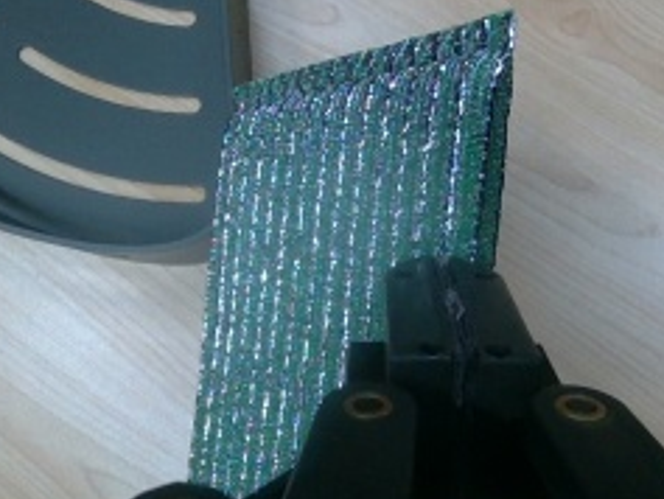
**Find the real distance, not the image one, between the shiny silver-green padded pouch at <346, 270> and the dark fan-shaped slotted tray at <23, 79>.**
approximately 21.2 cm

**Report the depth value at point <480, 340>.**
approximately 8.1 cm

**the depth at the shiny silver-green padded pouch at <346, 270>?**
approximately 14.9 cm

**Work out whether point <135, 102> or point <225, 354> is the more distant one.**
point <135, 102>

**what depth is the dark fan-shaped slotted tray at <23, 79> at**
approximately 28.5 cm

